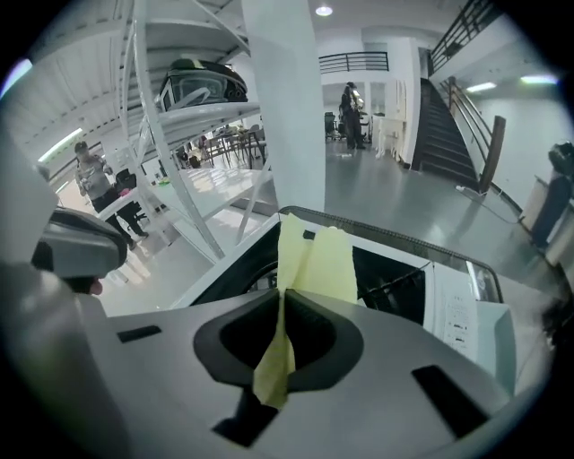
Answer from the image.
Behind pixel <260, 307>, at a greater camera distance, sits pixel <298, 257>, by 0.046 m.
From where the picture was taken, pixel <183, 226> is about 1.325 m away.
The camera's distance to pixel <284, 142> comes out to 0.556 m.
Along the camera's viewing axis, pixel <348, 176> is 1.774 m out.
The camera sees pixel <172, 228> at a depth of 1.564 m.
